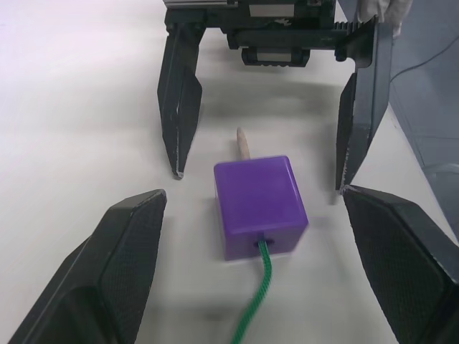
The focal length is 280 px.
how wide the purple block at pixel <260, 203> is?
2.8 cm

What's the z-distance of the purple block at pixel <260, 203> from the camera?
9.7 cm

